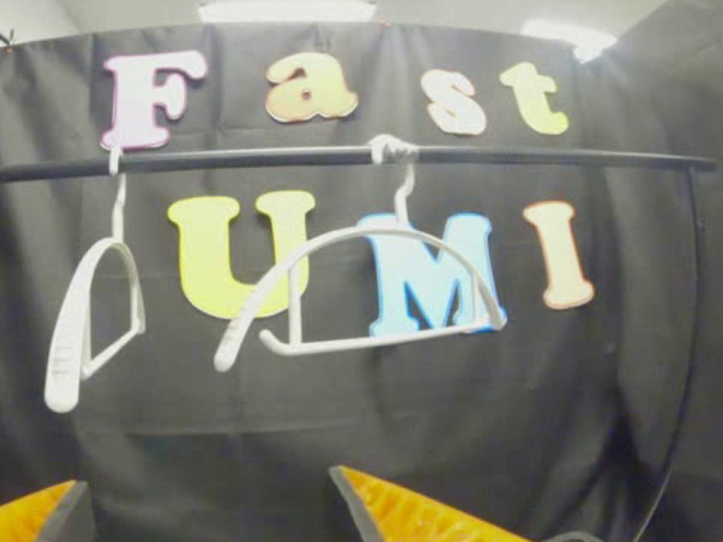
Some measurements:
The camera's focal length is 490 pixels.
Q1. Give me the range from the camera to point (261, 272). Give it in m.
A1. 1.050

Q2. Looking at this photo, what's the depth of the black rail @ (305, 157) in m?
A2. 0.429

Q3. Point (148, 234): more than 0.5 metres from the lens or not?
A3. Yes.

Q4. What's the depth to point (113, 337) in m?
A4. 0.933

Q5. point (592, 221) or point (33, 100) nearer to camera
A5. point (33, 100)

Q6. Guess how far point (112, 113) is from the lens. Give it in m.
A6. 1.049

